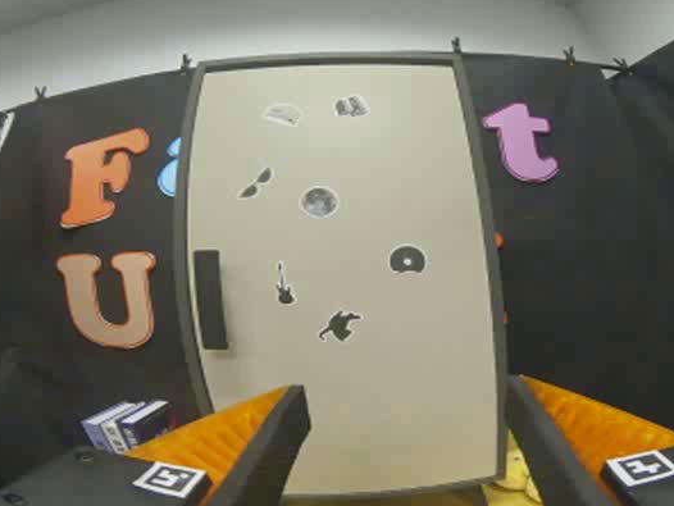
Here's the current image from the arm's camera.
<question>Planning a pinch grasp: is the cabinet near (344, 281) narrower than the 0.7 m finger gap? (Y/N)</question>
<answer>Y</answer>
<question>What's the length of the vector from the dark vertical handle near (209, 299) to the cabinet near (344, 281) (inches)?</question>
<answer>The distance is about 6.6 in.</answer>
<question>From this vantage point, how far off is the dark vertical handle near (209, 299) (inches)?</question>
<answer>Depth: 18.4 in.</answer>
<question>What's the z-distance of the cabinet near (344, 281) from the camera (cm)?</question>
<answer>It's 51.1 cm away.</answer>
